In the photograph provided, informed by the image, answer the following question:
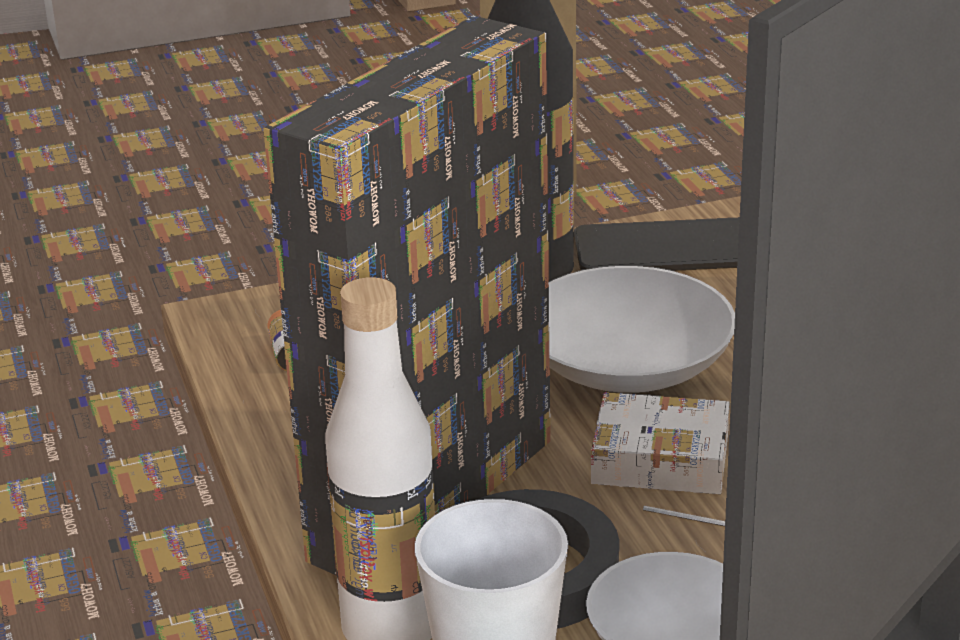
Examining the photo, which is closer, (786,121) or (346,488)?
(786,121)

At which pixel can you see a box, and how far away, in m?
[434, 226], 1.090 m

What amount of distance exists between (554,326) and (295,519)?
27.9 centimetres

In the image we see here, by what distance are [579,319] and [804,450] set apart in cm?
63.4

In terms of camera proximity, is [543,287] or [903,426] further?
[543,287]

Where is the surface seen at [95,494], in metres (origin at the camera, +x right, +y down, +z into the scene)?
(-0.497, 0.225, 2.392)

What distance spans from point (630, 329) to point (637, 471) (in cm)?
20.0

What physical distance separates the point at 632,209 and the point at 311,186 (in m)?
2.051

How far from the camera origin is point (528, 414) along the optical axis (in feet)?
4.093

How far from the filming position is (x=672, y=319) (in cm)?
140.1

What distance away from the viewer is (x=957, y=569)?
1.051m

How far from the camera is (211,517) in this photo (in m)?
2.342

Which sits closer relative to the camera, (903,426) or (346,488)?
(903,426)

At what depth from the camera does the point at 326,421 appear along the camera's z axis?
1.102 meters

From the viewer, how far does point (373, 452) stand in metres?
1.027

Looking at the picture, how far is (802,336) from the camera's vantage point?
2.428 ft

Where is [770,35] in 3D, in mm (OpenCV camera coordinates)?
(101, -99, 643)

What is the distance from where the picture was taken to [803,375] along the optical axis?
0.752 metres
